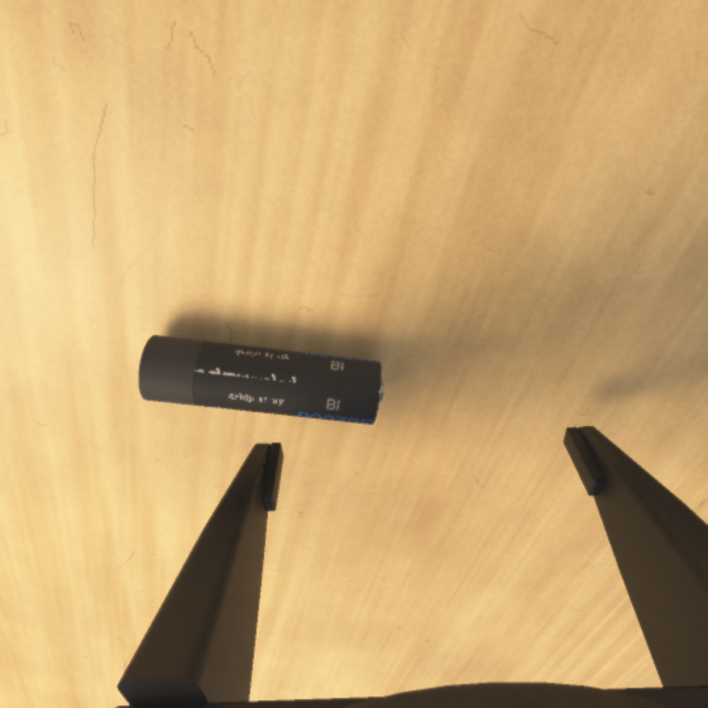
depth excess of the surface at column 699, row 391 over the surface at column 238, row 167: 3 centimetres
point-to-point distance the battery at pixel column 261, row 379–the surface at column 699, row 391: 10 centimetres
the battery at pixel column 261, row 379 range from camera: 10 centimetres
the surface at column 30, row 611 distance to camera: 18 centimetres
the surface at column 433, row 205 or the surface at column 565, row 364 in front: the surface at column 433, row 205
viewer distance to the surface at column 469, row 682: 21 centimetres
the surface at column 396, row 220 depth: 10 centimetres
